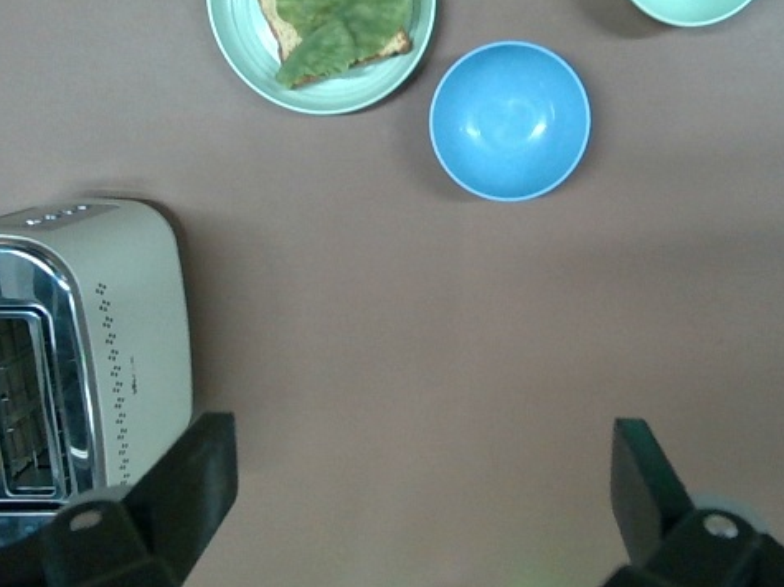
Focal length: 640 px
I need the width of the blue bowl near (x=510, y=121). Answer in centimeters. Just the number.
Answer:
13.7
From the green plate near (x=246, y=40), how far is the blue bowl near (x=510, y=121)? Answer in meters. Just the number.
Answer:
0.249
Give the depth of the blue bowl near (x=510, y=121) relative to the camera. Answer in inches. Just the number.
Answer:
23.2
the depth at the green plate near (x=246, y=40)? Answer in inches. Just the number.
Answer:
22.5
